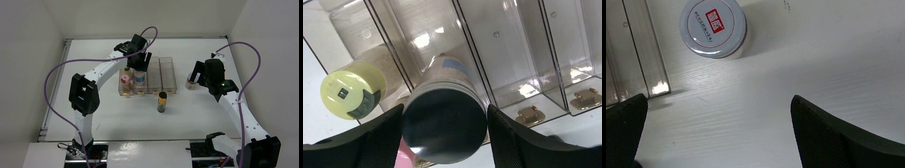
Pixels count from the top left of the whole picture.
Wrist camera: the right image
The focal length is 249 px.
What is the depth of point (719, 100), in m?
0.32
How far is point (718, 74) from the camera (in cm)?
32.1
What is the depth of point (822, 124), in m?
0.10
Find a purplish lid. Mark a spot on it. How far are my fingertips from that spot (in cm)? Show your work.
Where the fingertips would meet: at (717, 100), depth ≈ 14.9 cm
Purplish lid: at (713, 24), depth ≈ 22.4 cm
Forward = object depth − fingertip depth = 22.4 − 14.9 = 7.5 cm
Right of the fingertips ≈ -0.7 cm
Down from the fingertips ≈ -5.8 cm
Distance = √(forward² + right² + down²) = √(7.5² + (-0.7)² + (-5.8)²) = 9.5 cm
